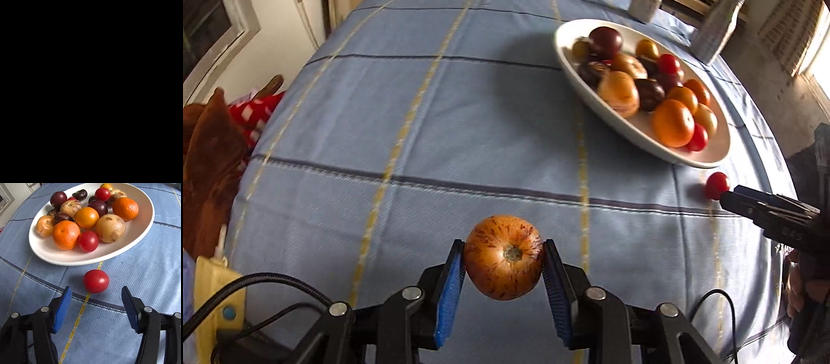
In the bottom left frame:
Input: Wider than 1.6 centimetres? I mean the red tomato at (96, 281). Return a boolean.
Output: true
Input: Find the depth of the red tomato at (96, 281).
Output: 12.7 centimetres
